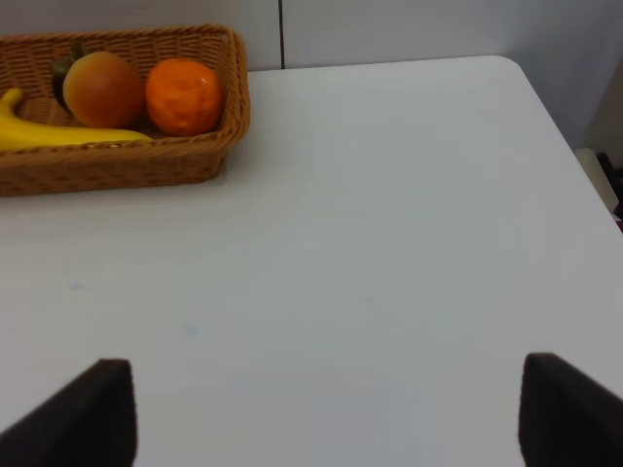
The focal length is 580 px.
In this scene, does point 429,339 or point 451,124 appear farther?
point 451,124

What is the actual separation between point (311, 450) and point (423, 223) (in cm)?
21.1

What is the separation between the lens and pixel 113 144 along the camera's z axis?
452 mm

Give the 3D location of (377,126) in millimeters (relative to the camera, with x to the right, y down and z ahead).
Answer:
(66, -108, 572)

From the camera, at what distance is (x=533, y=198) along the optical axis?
500mm

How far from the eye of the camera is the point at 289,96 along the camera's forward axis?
2.000ft

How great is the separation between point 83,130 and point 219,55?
16.7 cm

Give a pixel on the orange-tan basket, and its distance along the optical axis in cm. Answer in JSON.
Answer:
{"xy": [147, 165], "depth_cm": 47.7}

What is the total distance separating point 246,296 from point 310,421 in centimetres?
10.8

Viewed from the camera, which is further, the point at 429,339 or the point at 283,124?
the point at 283,124

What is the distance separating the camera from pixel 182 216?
1.604 feet

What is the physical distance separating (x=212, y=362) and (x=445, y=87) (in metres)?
0.388

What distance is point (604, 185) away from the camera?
680 mm

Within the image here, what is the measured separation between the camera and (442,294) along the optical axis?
16.97 inches

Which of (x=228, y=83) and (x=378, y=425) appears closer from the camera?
(x=378, y=425)

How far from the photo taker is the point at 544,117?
0.578m

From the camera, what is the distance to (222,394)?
37.8cm

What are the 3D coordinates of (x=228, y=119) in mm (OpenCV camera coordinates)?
(-69, -100, 497)
